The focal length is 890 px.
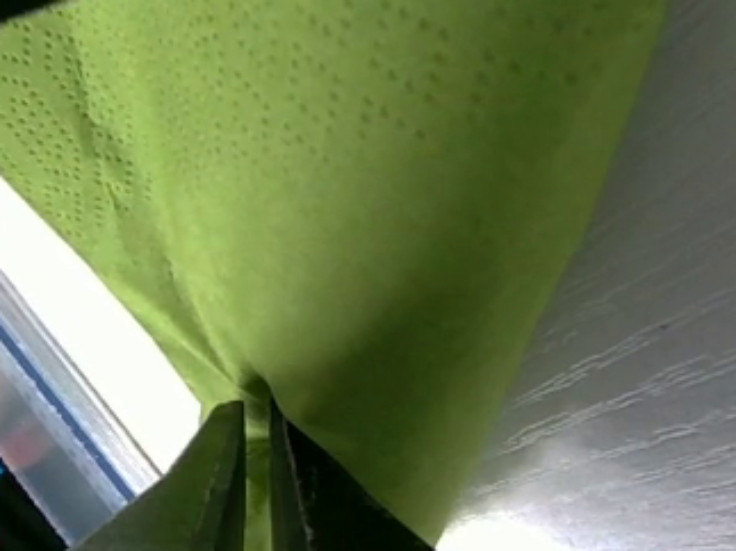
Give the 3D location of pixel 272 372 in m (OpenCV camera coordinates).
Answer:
(-0.014, 0.014, 0.129)

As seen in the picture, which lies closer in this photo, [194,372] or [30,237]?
[194,372]

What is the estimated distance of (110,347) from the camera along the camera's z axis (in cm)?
25.4

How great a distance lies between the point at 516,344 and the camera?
103 mm

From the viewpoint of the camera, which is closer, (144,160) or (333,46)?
(333,46)

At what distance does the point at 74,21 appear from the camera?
0.370 ft

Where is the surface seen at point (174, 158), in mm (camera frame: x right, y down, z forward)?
(-25, -15, 115)

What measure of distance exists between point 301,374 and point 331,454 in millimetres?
13

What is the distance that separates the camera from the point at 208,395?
0.15 meters

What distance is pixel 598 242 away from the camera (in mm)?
87

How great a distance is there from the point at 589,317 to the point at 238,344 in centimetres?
5.5

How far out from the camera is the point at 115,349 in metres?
0.25

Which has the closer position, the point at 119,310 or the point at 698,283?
the point at 698,283

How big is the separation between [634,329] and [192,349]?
75mm

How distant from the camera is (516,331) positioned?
0.332 feet

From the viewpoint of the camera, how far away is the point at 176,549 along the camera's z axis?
0.08m

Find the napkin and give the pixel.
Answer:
[445,60]
